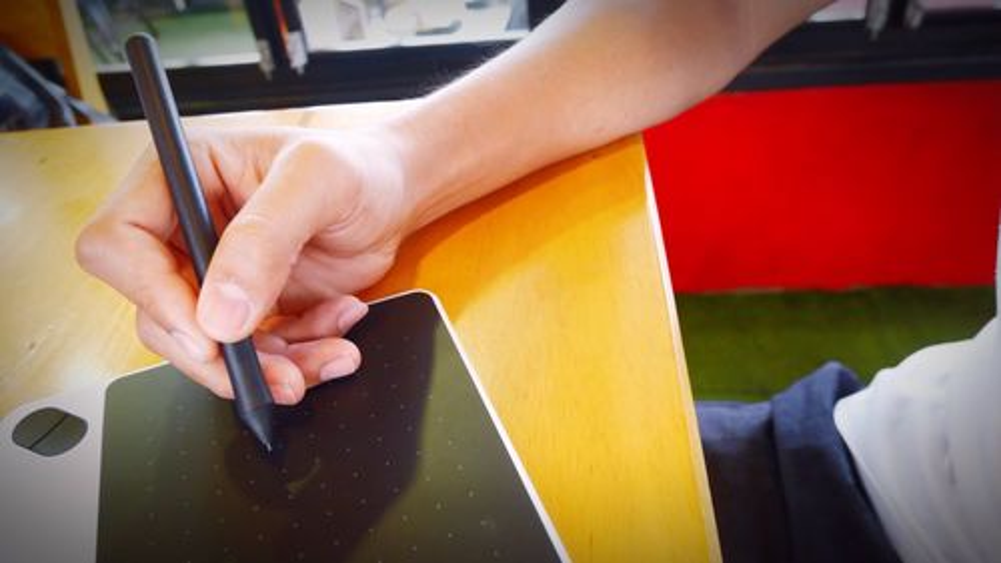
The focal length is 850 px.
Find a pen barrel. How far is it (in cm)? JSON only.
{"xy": [195, 223], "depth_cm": 27.2}
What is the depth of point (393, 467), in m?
0.26
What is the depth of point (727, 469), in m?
0.34
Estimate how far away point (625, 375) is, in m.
0.28
